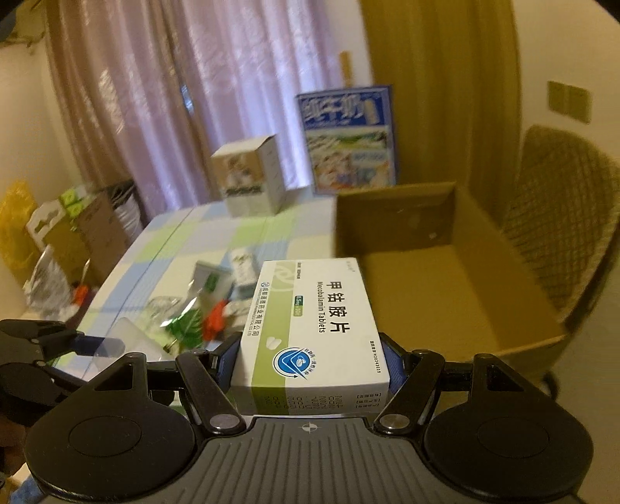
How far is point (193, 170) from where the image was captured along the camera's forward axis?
5.037 feet

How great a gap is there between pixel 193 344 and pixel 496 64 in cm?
103.5

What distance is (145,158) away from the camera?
1.472 metres

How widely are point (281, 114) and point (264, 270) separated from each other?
4.797ft

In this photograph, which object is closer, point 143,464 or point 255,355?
point 143,464

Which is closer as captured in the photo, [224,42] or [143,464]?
[143,464]

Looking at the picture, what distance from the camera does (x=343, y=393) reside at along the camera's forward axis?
104 millimetres

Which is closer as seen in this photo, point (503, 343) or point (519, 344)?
point (519, 344)

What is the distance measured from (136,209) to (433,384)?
6.011 ft

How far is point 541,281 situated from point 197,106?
1.687m

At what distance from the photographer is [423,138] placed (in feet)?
2.393

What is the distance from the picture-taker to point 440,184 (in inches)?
16.85

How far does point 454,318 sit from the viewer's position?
377mm

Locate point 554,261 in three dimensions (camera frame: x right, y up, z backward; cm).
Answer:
(64.7, 2.2, -56.6)

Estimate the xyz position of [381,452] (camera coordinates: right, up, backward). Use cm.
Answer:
(1.4, -3.6, -4.8)

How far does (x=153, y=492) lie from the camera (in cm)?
3.3

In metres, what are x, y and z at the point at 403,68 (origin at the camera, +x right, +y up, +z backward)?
(0.250, 0.533, -0.608)

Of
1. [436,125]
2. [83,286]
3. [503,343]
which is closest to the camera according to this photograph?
[503,343]

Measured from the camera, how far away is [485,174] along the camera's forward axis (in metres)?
0.787

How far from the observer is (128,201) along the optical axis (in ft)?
4.698

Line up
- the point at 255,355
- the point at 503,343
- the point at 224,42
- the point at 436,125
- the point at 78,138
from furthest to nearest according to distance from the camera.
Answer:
the point at 78,138 > the point at 224,42 > the point at 436,125 > the point at 503,343 > the point at 255,355

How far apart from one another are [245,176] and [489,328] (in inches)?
23.38

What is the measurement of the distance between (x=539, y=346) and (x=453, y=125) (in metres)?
0.747
